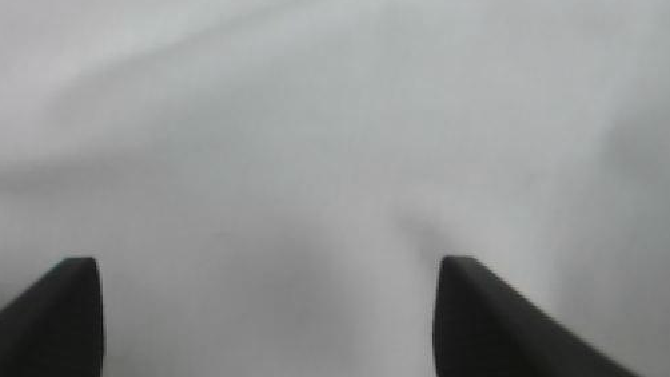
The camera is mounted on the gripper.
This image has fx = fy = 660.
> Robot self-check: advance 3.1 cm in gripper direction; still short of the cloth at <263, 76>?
yes
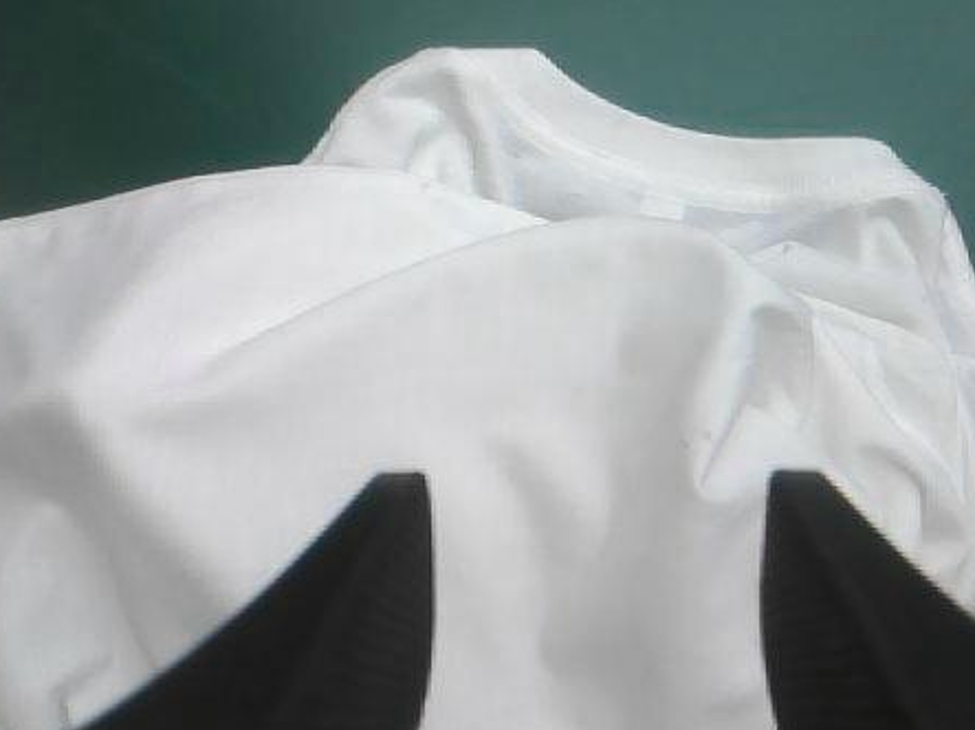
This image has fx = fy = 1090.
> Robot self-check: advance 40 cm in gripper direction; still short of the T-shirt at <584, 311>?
no
